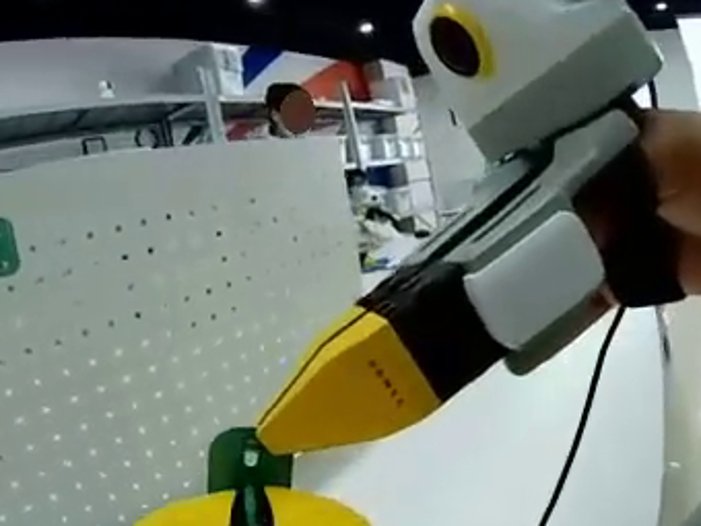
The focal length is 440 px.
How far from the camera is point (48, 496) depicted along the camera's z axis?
0.259 meters

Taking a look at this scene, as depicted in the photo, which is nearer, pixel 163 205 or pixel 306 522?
pixel 306 522

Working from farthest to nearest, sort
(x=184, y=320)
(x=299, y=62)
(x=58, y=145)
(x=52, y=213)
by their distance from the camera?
(x=299, y=62)
(x=58, y=145)
(x=184, y=320)
(x=52, y=213)

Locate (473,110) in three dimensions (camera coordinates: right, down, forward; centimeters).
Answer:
(4.7, -5.5, 14.9)

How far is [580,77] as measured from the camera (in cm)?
10.1

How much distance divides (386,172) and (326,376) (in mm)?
4858

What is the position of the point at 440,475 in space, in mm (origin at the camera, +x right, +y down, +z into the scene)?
(106, 220, 422)

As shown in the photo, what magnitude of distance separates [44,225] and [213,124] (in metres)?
2.451

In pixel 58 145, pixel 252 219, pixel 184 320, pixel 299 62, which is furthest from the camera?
pixel 299 62

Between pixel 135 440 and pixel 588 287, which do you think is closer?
pixel 588 287

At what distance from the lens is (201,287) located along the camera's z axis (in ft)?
1.294

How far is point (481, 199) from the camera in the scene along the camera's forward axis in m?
0.153

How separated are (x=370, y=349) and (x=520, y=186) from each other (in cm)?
8.2

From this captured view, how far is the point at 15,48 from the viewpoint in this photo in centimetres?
196.4

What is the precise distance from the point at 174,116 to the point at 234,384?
2872mm

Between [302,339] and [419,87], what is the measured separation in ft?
20.501

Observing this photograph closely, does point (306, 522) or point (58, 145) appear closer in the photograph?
point (306, 522)

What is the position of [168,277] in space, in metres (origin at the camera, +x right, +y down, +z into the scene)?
(-0.162, 0.012, 0.366)

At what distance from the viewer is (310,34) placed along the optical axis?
13.601 feet

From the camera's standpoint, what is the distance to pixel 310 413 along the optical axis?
0.104 m

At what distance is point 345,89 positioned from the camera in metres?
3.659

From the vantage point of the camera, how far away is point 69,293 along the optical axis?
0.952ft

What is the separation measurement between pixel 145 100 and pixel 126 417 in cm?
239.8
